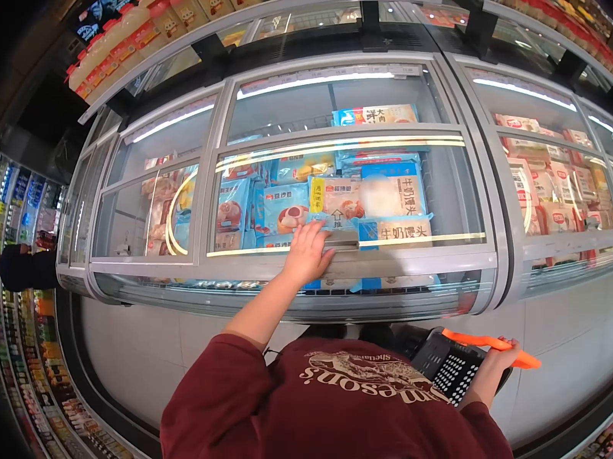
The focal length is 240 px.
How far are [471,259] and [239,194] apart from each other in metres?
0.763

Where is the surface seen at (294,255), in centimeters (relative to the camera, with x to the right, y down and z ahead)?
(-2.4, 5.0, 45.9)

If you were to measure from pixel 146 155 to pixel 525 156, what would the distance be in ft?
5.478

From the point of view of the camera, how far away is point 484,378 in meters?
0.297

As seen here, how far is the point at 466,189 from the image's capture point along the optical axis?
0.479m

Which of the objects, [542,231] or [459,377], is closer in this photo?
[542,231]

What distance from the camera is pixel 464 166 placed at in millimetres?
476

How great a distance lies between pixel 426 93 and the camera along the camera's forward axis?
60.4 cm

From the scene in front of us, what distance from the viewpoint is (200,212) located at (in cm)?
57.7

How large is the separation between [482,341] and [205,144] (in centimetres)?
90.7

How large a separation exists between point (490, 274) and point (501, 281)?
0.114ft

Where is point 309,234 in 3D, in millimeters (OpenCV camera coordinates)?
(6, 9, 466)

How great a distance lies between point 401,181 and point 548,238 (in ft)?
1.695

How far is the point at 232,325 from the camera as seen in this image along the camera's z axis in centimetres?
34.6

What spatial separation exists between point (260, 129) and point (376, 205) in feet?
1.870

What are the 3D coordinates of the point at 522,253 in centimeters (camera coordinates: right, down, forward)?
(47.6, 4.8, 35.8)

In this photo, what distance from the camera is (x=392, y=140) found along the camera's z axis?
2.240 ft

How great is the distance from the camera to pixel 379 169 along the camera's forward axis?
790mm

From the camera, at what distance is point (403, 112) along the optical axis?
699mm
